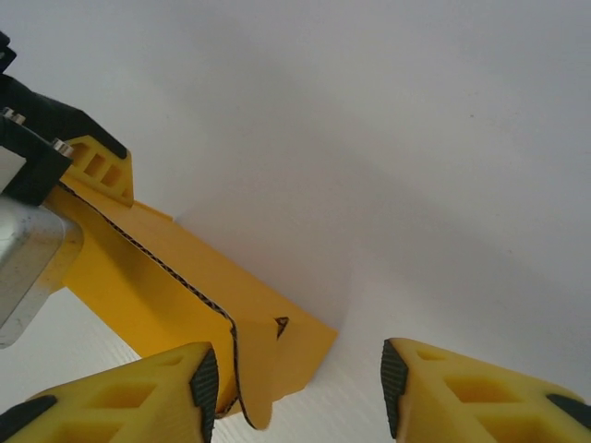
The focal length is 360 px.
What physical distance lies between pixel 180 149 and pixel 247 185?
0.236ft

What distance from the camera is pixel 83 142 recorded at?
0.17 metres

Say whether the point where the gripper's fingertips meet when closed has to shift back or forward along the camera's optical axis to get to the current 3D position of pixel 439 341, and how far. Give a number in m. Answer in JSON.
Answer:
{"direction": "forward", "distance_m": 0.112}

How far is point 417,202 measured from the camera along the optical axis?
0.770 ft

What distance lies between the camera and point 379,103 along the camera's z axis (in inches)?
10.42

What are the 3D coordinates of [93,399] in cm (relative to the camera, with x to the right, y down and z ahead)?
(-3.7, 3.3, 6.5)

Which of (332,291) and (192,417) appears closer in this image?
(192,417)

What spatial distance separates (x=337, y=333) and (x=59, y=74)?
37.4cm

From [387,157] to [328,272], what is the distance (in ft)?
0.29

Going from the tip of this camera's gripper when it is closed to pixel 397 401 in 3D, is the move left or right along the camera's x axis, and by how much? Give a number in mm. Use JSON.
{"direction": "right", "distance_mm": 22}

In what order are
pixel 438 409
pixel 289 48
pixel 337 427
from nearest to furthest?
pixel 438 409, pixel 337 427, pixel 289 48

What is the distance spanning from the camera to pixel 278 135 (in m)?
0.28

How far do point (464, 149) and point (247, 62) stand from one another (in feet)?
0.63

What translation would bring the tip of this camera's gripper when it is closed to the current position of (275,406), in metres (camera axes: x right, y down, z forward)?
(-0.014, 0.075, 0.121)

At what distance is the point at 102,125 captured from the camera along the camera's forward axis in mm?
325

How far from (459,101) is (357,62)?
8.3 cm

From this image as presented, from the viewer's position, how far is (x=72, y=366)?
0.837ft

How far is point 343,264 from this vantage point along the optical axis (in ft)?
0.77

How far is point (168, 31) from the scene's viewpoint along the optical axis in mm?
345

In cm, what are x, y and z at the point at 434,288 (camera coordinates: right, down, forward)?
(8.2, 4.0, 21.5)

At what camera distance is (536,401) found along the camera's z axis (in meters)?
0.06

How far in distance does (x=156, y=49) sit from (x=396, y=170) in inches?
10.14

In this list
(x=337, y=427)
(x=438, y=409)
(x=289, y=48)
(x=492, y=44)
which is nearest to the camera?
(x=438, y=409)

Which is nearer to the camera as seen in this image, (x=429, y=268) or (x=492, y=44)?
(x=429, y=268)

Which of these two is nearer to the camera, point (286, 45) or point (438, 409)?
point (438, 409)

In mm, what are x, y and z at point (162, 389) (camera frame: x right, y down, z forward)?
(-25, 31, 67)

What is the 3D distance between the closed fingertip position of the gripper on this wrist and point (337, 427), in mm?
138
